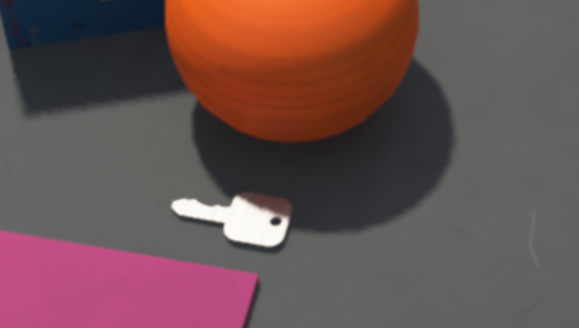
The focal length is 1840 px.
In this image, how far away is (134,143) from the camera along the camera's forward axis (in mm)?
599

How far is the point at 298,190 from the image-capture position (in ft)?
1.916

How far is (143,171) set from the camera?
591 millimetres

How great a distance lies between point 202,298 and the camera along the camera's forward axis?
55.5cm

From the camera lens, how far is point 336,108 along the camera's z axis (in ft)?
1.833

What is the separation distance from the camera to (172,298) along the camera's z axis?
1.822 ft

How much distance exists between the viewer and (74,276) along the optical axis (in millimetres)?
562

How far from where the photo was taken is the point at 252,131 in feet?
1.872
